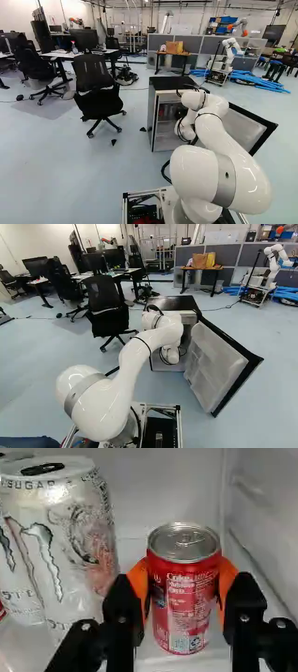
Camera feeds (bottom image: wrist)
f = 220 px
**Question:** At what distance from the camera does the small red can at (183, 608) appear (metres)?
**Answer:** The camera is 0.169 metres from the small red can at (183, 608).

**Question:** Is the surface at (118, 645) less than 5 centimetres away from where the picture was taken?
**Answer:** no

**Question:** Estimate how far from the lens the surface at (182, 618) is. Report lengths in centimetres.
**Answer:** I'd estimate 17.5 centimetres.

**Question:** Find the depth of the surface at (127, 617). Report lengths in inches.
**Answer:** About 5.3 inches.

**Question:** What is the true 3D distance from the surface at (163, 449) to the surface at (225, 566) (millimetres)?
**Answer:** I get 231 millimetres.

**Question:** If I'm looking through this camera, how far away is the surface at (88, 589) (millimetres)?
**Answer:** The depth is 183 millimetres.

